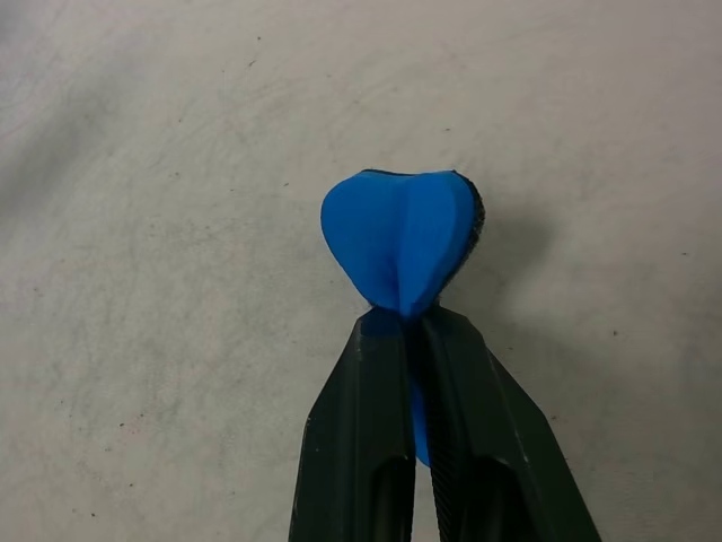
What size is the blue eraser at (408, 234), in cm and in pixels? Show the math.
True size ≈ 3.1 cm
Opposite edges: (339, 185), (456, 268)
Apparent size = √((456 - 339)² + (268 - 185)²) = 143 px
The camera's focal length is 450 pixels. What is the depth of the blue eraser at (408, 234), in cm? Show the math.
Distance from the camera = focal length · true size / apparent size = 450 · 3.1 / 143 = 9.8 cm
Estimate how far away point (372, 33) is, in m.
0.16
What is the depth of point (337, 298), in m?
0.13
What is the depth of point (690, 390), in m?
0.10
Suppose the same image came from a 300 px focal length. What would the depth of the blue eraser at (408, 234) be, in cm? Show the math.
Distance from the camera = focal length · true size / apparent size = 300 · 3.1 / 143 = 6.5 cm
